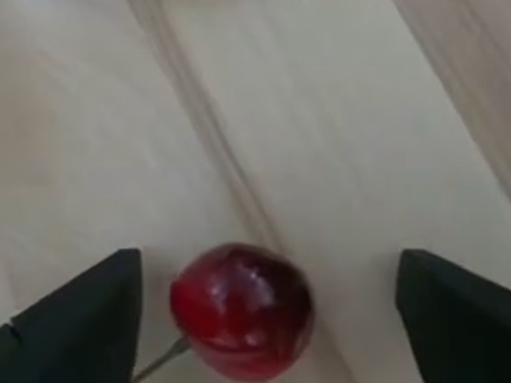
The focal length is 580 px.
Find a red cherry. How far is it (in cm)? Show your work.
Pixel: (242, 296)
Endpoints: (196, 259), (296, 359)
Span in the image = sqrt((296 - 196)^2 + (359 - 259)^2) = 141 px
Real span: about 2.4 cm
Depth = focal length * real span / span in the image = 580 * 2.4 / 141 = 9.9 cm
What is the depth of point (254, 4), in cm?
11.3
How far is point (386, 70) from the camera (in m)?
0.11
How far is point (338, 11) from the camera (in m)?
0.11
